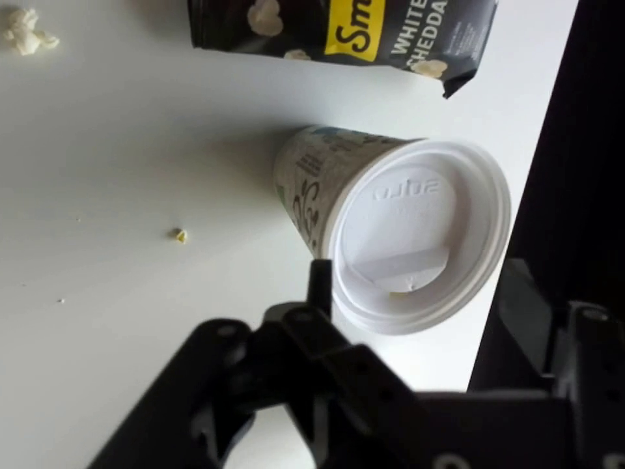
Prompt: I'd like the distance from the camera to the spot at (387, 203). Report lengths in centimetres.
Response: About 20.3 cm.

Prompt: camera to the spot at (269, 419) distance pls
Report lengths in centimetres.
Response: About 37.4 cm.

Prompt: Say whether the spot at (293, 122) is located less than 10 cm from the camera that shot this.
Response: No.

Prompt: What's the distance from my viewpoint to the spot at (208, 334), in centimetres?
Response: About 11.4 cm.

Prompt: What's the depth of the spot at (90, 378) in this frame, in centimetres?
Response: About 30.4 cm.

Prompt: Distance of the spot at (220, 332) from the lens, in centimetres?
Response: About 11.4 cm.

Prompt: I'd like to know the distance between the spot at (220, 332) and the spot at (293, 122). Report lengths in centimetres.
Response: About 19.7 cm.

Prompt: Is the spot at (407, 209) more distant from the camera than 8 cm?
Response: Yes.

